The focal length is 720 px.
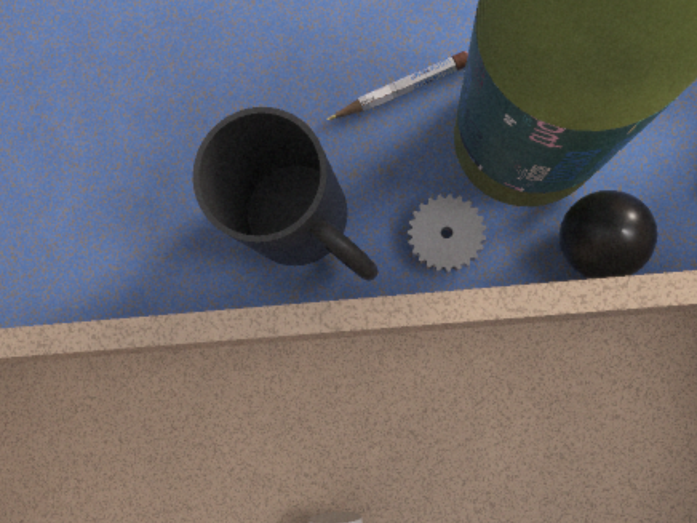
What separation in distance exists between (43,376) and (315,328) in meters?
0.26

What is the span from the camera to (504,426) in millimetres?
418

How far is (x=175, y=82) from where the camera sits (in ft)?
1.52

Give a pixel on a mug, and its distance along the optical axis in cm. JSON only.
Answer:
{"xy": [275, 189], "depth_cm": 44.5}

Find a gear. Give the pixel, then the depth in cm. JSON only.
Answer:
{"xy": [451, 221], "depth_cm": 42.2}

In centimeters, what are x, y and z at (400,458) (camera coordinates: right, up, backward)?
(3.1, -11.6, -42.1)

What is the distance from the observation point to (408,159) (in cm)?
44.4

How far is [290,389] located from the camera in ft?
1.42

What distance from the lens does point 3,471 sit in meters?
0.44

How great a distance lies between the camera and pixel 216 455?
0.43 metres

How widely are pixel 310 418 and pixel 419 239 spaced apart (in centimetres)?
12.5

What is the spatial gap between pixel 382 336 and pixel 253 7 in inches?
8.89

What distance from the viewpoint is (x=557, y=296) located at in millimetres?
260

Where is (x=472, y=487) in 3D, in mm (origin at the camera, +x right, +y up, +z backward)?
(72, -131, -416)

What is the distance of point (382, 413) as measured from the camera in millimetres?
425
